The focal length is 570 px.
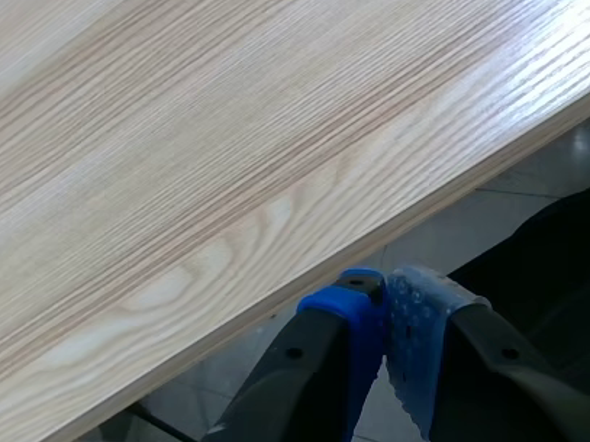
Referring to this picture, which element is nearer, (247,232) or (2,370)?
(247,232)

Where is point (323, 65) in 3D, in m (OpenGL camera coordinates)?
(0.013, 0.067, -0.252)

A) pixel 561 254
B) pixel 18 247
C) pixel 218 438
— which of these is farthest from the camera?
pixel 561 254

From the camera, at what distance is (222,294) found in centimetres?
23.0

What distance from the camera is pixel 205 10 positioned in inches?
11.74

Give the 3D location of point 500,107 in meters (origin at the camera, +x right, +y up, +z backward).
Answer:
(0.076, 0.042, -0.208)

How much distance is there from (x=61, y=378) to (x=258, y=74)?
6.31 inches

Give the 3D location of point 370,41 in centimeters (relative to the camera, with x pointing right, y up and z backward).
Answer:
(3.2, 7.6, -24.6)

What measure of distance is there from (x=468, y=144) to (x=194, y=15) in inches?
6.48

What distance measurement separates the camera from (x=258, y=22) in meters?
0.279

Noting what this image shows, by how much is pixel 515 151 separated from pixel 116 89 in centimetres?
20.3

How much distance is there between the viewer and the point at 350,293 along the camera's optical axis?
10.7cm

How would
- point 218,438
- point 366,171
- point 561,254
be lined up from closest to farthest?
point 218,438
point 366,171
point 561,254

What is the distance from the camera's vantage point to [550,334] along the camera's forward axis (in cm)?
37.3

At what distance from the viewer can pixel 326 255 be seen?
0.216 meters

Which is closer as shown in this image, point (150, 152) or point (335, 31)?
point (335, 31)

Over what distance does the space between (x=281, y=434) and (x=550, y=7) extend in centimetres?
20.5

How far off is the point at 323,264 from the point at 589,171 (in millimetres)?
800

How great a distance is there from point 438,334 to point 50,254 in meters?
0.233

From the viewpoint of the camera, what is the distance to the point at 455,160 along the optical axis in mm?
208

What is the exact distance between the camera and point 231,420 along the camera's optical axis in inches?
2.86

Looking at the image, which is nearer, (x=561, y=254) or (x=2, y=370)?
(x=2, y=370)

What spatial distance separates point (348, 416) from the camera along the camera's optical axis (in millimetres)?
104
